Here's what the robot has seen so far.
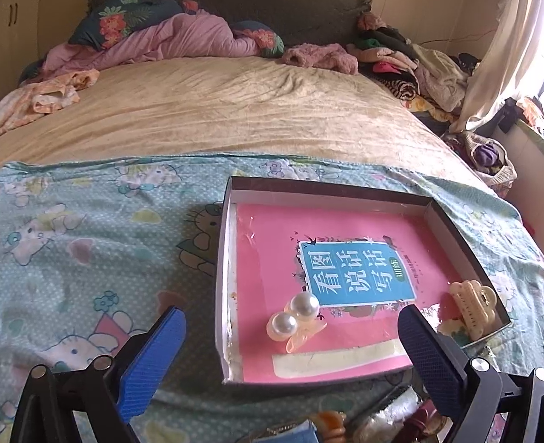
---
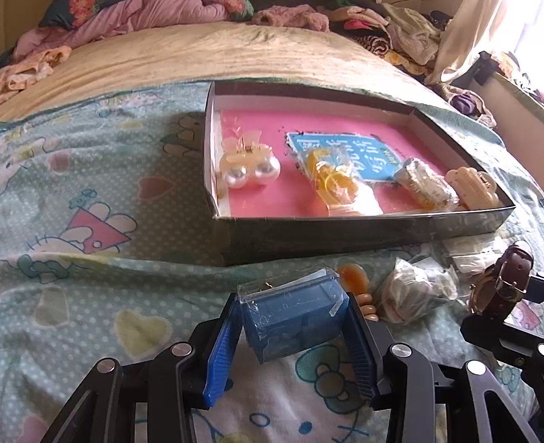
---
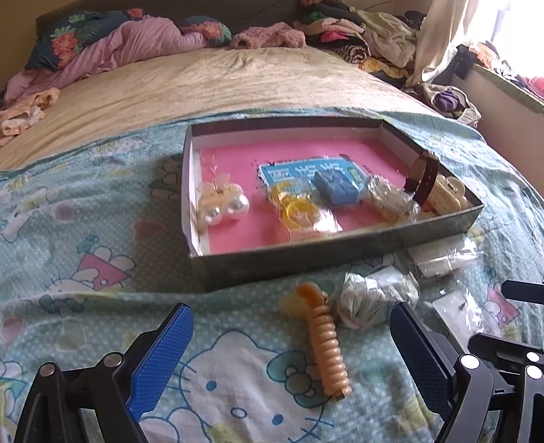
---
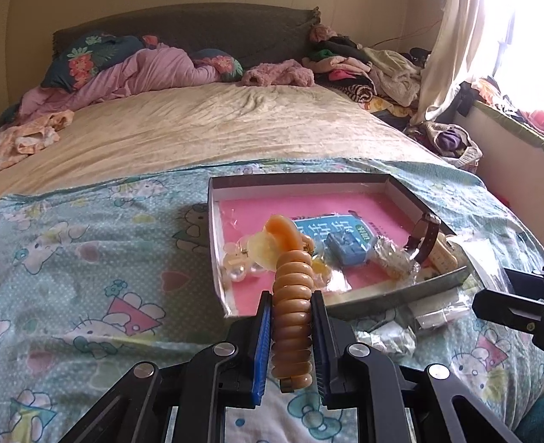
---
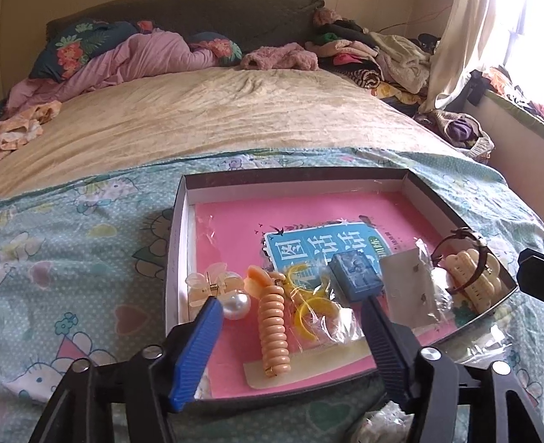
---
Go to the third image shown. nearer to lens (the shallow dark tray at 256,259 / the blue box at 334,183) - the shallow dark tray
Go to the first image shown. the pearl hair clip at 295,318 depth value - 7 inches
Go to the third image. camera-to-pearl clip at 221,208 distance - 9 inches
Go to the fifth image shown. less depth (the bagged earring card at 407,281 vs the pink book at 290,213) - the bagged earring card
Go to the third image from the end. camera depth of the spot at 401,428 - 5 inches
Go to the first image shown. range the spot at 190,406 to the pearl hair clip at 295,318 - 4 inches
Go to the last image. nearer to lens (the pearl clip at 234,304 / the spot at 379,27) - the pearl clip at 234,304
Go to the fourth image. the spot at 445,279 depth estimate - 9 inches
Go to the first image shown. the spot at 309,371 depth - 7 inches
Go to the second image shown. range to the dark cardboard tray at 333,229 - 6 inches
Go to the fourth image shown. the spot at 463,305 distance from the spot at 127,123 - 36 inches
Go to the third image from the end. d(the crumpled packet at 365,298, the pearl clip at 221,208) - 5 inches
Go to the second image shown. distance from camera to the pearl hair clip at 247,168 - 7 inches
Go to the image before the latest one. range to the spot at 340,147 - 24 inches
